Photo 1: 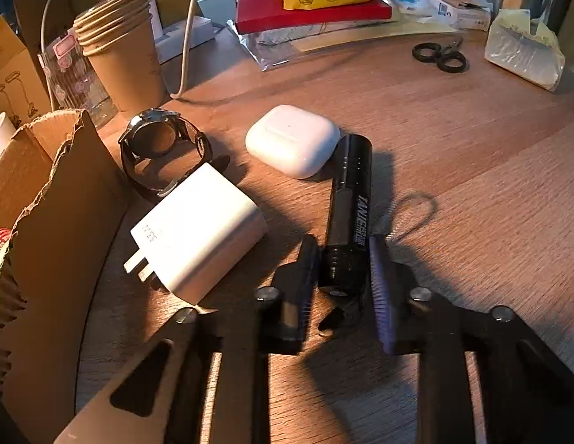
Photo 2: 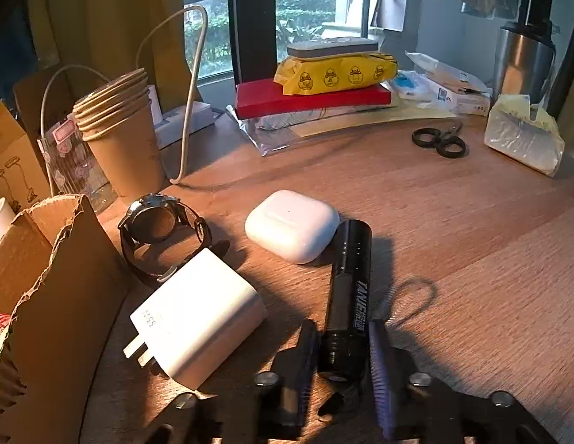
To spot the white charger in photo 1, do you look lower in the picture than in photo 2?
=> no
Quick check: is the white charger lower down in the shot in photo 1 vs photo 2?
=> no
